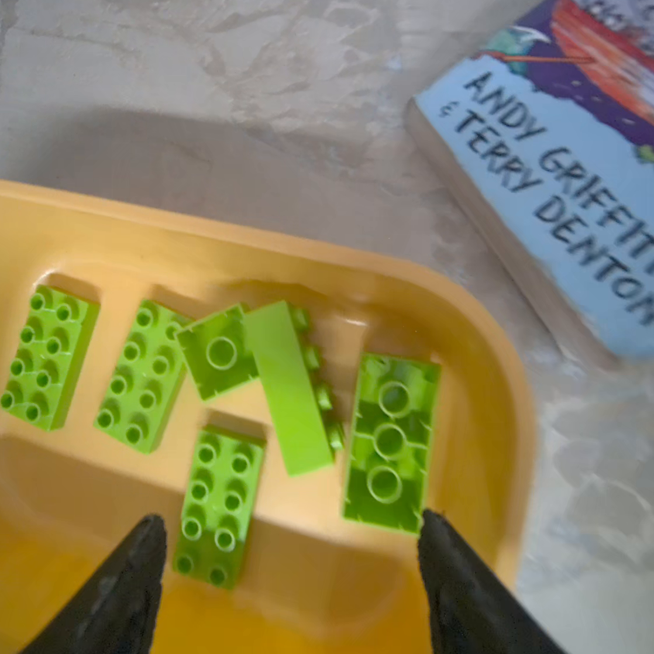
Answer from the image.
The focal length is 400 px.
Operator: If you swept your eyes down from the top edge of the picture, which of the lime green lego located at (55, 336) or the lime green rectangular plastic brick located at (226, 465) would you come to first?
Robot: The lime green lego.
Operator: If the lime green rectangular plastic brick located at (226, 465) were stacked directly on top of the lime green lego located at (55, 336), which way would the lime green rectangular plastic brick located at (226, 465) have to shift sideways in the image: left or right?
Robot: Left.
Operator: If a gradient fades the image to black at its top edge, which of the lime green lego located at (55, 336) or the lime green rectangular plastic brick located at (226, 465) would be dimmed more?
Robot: The lime green lego.
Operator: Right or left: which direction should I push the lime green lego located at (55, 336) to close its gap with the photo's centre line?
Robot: Right.
